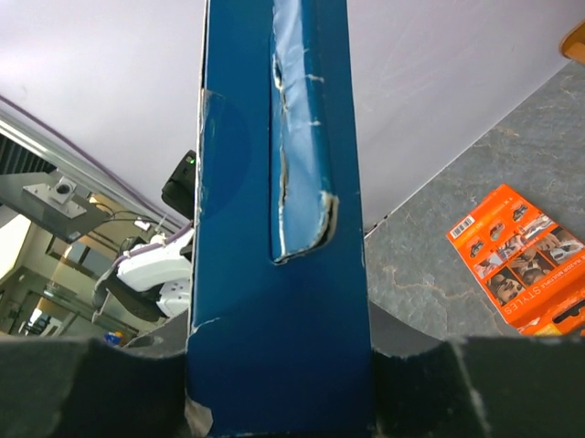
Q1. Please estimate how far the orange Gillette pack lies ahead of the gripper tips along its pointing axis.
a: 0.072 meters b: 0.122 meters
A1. b

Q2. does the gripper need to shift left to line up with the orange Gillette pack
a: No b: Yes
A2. a

